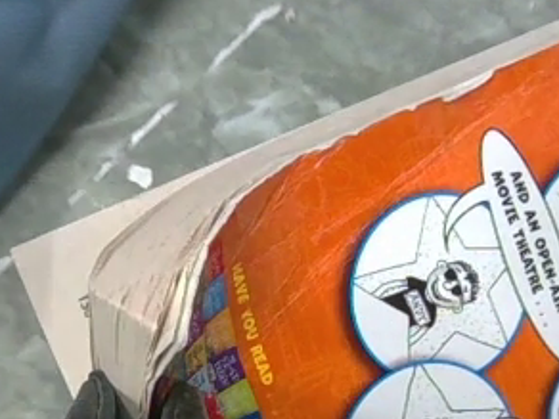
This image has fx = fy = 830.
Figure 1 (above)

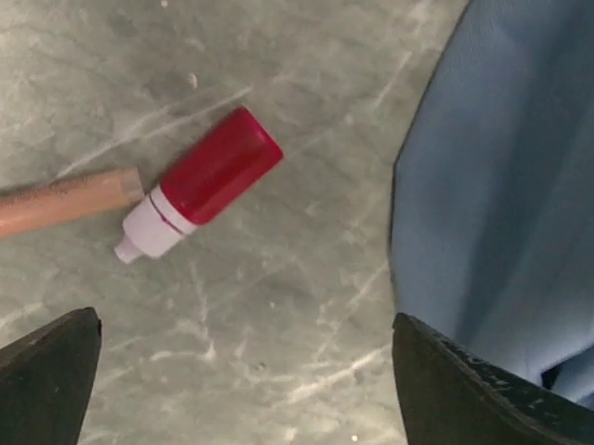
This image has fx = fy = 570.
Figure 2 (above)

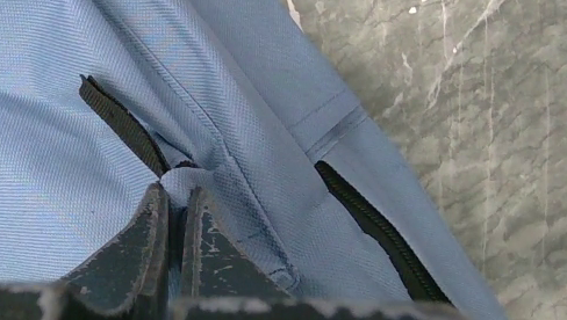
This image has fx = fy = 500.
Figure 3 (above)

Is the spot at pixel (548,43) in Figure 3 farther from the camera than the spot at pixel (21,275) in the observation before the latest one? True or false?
True.
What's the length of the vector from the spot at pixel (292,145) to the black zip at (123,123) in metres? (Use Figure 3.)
0.059 metres.
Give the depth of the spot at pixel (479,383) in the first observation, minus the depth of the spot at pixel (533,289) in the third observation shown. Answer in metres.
-0.158 metres.
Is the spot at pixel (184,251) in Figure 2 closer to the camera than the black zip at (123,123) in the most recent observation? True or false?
False.
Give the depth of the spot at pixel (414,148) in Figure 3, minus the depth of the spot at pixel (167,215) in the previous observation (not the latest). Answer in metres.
0.158 metres.
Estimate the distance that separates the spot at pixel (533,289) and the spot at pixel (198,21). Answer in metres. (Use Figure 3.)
0.270 metres.
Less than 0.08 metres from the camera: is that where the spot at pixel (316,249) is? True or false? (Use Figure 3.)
False.
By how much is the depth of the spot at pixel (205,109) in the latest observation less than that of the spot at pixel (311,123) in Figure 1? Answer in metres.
0.068 metres.
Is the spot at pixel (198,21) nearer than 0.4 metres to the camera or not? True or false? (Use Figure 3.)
True.
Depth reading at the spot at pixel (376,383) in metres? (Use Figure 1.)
0.167 metres.
